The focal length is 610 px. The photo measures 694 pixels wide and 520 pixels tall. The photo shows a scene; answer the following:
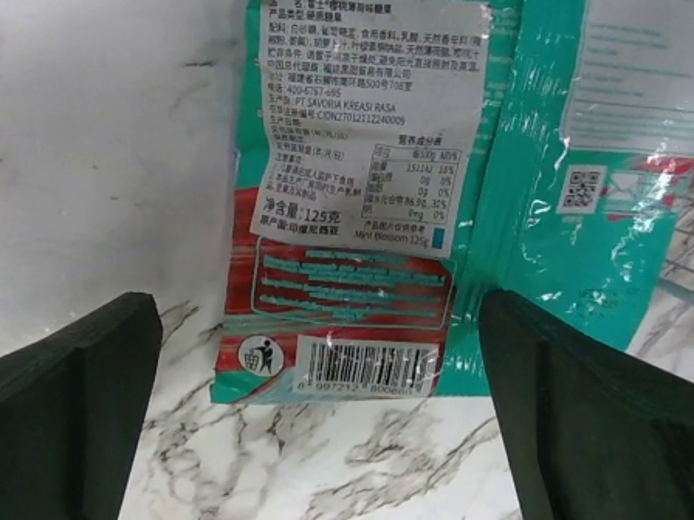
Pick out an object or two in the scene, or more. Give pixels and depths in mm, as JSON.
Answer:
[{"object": "teal mint packet", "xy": [358, 163], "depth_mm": 137}]

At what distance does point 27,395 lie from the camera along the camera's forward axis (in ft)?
0.290

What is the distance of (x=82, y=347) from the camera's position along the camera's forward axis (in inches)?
4.21

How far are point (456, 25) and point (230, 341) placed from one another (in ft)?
0.309

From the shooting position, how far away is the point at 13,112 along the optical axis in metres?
0.136

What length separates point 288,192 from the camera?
0.143 metres

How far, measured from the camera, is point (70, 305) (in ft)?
0.516

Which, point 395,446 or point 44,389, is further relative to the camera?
point 395,446

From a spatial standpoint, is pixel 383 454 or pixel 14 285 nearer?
pixel 14 285

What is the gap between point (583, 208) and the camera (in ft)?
0.477

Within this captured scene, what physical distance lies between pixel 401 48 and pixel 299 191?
1.55 inches

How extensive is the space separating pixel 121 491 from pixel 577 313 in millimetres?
115

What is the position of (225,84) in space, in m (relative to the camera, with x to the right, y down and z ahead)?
(-0.031, -0.044, 0.150)

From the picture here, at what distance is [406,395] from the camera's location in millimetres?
163

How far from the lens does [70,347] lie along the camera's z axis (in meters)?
0.106

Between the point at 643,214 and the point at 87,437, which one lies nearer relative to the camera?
the point at 87,437

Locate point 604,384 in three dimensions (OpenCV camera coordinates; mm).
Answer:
(37, 18, 88)

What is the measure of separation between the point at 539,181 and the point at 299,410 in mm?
103
